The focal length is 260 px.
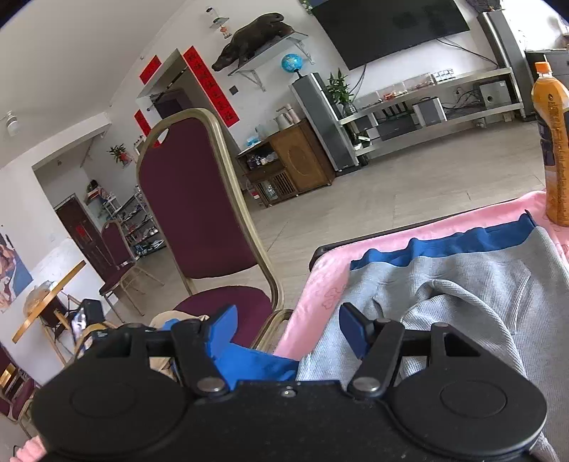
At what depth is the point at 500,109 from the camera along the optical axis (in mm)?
1377

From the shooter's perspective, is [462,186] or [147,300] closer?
[462,186]

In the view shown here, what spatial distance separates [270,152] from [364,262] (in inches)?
83.63

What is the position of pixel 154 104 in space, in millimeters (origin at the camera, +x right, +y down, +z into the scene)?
(-1885, -1978, 2956)

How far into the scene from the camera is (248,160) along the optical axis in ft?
8.299

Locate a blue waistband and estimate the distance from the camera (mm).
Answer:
(452, 244), 443 mm

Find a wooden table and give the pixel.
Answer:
(50, 295)

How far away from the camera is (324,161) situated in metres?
2.313

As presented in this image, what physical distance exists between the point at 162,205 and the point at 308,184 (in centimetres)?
182.0

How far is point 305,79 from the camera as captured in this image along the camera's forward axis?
1.928 metres

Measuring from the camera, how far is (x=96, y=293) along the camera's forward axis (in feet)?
9.291

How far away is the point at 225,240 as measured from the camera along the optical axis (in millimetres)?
634

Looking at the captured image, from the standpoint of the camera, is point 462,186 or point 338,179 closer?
point 462,186

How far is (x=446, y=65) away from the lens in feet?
4.988

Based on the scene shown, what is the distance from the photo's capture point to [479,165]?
4.307ft

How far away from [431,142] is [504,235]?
6.524 ft

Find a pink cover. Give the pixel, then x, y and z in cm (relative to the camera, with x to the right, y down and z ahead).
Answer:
(320, 284), at (6.4, 8.1, 58.2)

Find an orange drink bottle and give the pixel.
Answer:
(553, 141)

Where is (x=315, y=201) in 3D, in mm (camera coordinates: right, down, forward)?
(202, -385, 2199)

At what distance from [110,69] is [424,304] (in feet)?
12.578

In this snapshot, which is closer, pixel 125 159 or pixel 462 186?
pixel 462 186
